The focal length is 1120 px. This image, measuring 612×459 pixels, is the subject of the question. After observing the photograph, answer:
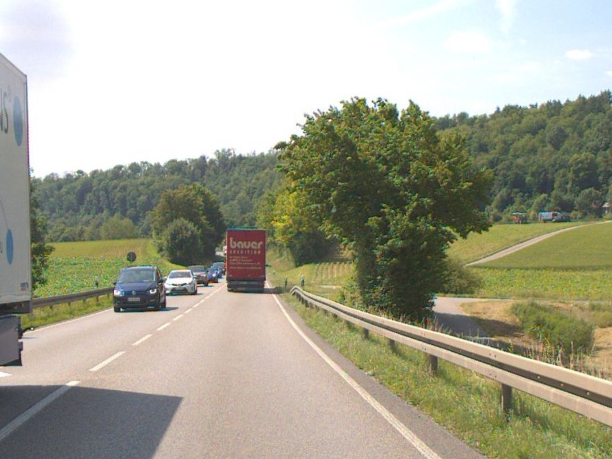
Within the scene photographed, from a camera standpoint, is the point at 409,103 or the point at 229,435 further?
the point at 409,103

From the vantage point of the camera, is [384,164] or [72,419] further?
[384,164]

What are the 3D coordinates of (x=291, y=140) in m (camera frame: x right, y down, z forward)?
(-0.72, -4.30, 56.94)

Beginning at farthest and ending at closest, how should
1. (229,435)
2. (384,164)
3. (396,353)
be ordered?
(384,164)
(396,353)
(229,435)

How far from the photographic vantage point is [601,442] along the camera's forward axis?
9313mm

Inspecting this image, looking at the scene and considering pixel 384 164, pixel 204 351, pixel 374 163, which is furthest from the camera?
pixel 384 164

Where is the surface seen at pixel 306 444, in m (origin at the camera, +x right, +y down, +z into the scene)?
(0.00, 1.84, 10.08)

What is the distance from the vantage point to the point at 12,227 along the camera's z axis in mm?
13875

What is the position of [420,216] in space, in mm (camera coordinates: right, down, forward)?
(4477, -473, 44417)

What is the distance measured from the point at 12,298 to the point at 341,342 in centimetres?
1098

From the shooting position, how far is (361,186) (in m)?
45.7

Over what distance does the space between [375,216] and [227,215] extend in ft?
96.1

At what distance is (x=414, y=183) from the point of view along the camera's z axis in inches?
1890

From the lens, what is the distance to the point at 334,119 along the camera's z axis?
50043 mm

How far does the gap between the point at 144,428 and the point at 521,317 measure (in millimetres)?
56794

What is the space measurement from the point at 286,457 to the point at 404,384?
6009mm

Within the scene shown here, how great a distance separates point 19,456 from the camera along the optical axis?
904 cm

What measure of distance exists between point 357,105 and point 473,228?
8.23 metres

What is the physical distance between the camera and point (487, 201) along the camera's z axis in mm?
46609

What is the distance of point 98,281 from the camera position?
5089cm

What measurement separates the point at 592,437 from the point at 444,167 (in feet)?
119

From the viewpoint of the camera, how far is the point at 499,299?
256 feet
